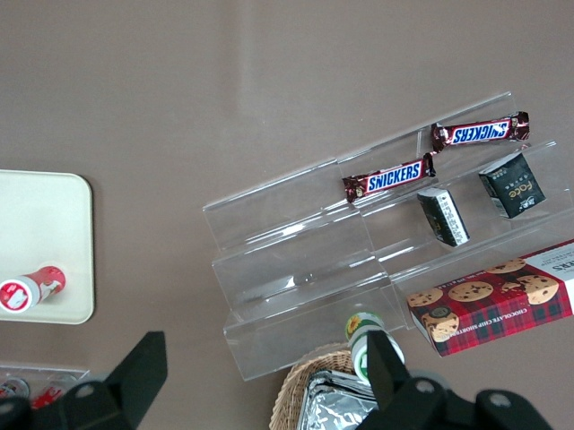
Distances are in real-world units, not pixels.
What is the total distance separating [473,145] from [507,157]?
0.076 m

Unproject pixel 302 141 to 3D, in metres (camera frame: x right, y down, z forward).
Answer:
(0.016, -0.113, 0.568)

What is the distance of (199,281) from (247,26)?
0.415 m

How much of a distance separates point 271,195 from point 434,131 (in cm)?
26.9

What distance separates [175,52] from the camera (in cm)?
55.2

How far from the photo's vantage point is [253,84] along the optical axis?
0.559 metres

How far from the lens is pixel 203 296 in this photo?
604mm

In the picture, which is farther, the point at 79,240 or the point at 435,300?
the point at 79,240

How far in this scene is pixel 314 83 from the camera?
558mm

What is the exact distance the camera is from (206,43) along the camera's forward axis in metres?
0.551

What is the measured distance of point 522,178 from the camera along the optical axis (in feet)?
1.525

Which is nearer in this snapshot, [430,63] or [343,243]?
[343,243]

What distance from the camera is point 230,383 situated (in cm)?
62.1

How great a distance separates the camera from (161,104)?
1.842ft

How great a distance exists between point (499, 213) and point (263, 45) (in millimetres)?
441

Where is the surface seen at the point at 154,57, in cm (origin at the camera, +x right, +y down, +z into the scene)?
(-21.3, -23.9, 55.3)

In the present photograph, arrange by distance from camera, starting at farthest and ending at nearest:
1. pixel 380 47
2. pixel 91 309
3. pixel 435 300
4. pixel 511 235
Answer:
pixel 91 309
pixel 380 47
pixel 511 235
pixel 435 300

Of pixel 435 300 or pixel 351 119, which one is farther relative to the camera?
pixel 351 119

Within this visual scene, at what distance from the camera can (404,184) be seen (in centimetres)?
53.6

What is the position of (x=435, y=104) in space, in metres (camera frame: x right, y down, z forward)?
(0.224, -0.170, 0.561)

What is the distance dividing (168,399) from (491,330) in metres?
0.534

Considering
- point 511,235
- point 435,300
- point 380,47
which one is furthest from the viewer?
point 380,47

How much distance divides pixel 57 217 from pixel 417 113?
602 millimetres
